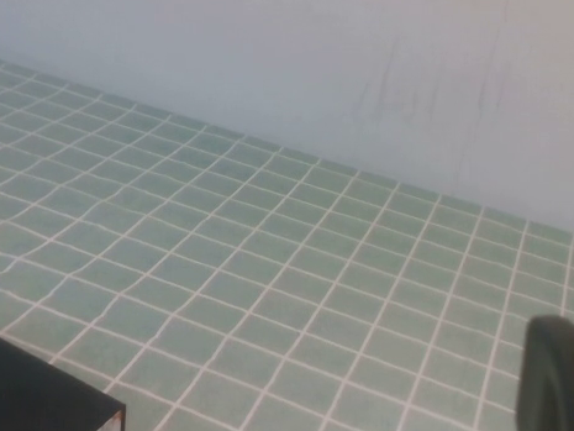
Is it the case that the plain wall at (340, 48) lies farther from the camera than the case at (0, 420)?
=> Yes.
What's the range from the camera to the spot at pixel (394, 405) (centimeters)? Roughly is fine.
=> 57 cm.
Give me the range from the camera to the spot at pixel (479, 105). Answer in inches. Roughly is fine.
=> 32 in.
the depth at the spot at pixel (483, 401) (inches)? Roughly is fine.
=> 23 in.
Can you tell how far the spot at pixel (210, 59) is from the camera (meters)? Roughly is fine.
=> 0.88 m.
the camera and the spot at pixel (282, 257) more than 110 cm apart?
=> No.
